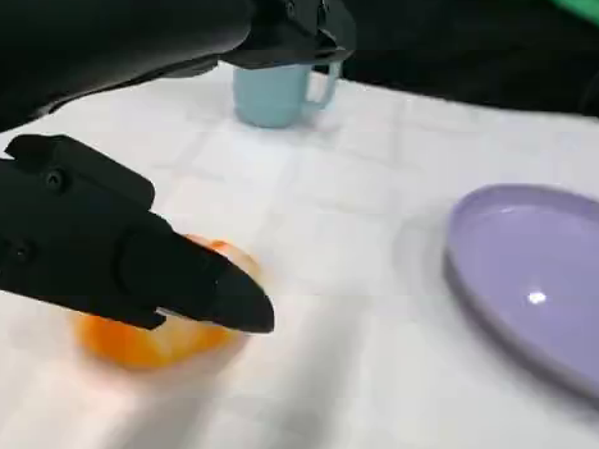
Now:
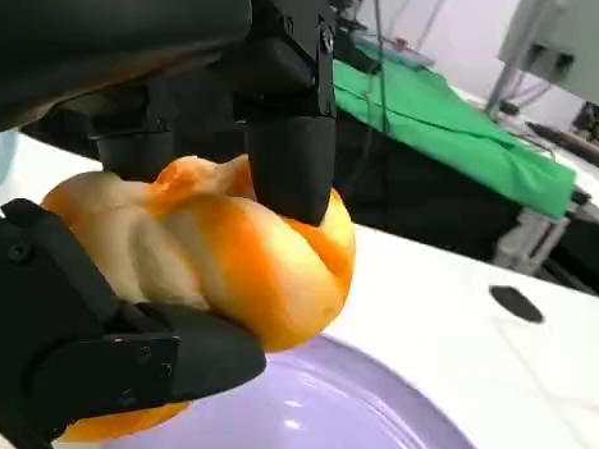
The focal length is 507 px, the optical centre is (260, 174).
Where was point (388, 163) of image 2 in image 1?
out of view
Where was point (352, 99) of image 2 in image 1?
[590, 2]
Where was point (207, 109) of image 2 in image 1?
[441, 32]
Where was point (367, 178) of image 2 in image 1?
out of view
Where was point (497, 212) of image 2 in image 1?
out of view
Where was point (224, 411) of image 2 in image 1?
[508, 245]
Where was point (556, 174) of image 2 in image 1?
out of view
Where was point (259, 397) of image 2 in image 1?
[532, 239]
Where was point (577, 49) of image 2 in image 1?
out of view
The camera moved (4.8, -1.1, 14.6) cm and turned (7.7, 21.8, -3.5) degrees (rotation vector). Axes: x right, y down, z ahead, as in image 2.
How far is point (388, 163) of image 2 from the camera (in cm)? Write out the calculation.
In image 1: out of view, so can't triangulate
Estimated depth ≈ 75.8 cm
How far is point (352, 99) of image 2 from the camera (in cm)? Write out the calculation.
In image 1: (590, 2)
Lens distortion: too large to triangulate
Estimated depth ≈ 74.3 cm
